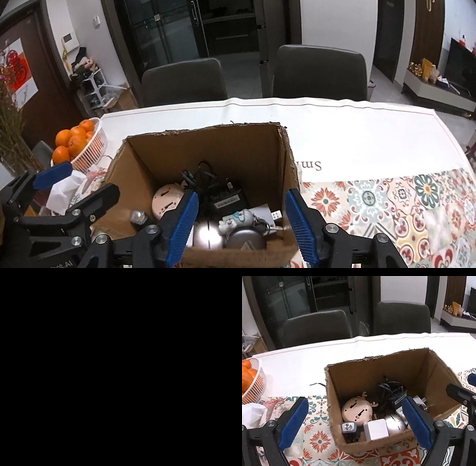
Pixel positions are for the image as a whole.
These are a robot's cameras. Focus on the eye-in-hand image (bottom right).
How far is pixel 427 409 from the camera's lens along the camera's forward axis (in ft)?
0.930

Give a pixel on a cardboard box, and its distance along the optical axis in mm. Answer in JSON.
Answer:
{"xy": [389, 375], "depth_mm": 278}

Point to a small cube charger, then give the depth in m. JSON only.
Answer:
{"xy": [376, 429], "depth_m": 0.222}

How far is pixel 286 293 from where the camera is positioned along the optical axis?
1028 millimetres

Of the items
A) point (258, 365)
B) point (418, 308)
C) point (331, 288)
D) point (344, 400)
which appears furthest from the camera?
point (331, 288)

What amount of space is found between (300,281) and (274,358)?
1.039 metres

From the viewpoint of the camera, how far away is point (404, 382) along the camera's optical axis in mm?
316

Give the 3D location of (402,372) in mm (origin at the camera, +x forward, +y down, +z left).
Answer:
(283, 6, -103)

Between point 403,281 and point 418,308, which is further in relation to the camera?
point 403,281

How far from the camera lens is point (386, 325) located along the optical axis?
0.693m

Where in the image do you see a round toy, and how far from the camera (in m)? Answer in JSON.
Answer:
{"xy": [356, 409], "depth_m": 0.267}

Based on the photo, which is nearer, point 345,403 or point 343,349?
point 345,403

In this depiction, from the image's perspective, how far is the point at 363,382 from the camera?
0.274 metres

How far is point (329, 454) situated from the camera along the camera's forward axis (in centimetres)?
23.5

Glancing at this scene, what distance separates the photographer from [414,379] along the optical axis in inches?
12.44

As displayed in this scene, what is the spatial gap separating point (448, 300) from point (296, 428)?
302.0cm

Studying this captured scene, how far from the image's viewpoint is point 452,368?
395mm

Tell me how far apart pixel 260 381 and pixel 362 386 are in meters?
0.366

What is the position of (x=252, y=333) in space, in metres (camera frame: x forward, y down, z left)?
(1.147, -0.483, 1.422)

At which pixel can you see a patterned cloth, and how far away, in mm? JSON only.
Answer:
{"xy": [320, 440], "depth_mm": 261}

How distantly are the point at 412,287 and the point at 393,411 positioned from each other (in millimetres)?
1389
